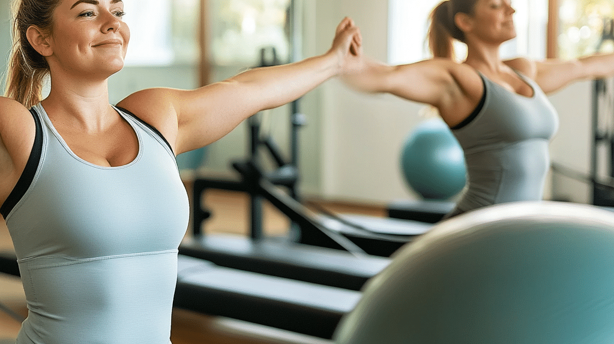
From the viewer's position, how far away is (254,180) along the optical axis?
13.6 feet

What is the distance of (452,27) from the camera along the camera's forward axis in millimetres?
2417

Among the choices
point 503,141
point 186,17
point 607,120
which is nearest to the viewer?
point 503,141

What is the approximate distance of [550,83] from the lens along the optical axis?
2710 millimetres

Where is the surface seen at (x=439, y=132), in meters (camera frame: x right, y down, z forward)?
(0.86, -0.25, 5.26)

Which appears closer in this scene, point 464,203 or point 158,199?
point 158,199

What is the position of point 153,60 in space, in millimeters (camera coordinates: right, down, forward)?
(-1416, -1033, 7414)

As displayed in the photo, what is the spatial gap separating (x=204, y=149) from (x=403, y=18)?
2.28m

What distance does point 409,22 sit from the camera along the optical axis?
6.58 meters

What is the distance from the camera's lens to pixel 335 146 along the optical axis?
709 centimetres

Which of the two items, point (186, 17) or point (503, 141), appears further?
point (186, 17)

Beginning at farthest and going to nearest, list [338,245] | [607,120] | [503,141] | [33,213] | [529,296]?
[607,120]
[338,245]
[503,141]
[33,213]
[529,296]

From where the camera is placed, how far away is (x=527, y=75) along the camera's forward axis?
2.55 metres

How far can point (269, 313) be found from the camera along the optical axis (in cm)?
315

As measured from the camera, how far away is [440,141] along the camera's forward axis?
206 inches

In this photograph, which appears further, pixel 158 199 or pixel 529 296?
pixel 158 199

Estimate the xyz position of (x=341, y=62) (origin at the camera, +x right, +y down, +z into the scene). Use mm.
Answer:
(78, -244, 1803)

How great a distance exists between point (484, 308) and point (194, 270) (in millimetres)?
2840

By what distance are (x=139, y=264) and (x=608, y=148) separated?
188 inches

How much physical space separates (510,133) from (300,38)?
4.89 m

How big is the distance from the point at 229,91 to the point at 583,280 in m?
0.83

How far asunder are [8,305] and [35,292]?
269cm

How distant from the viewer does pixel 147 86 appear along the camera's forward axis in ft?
23.5
